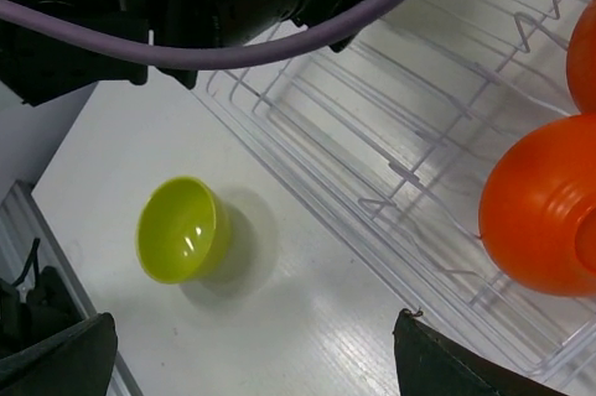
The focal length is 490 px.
Prompt: If the image were flipped top to bottom before planning, on which side, right or left, would the lime bowl near (184, 230) appear?
Response: Left

Prompt: For someone being photographed and looking back at this camera, is the orange bowl near (566, 218) on their left or right?
Response: Left

Prompt: To move the orange bowl near (566, 218) toward the frame edge it is already nearest, should the wrist yaw right or left?
Response: Left

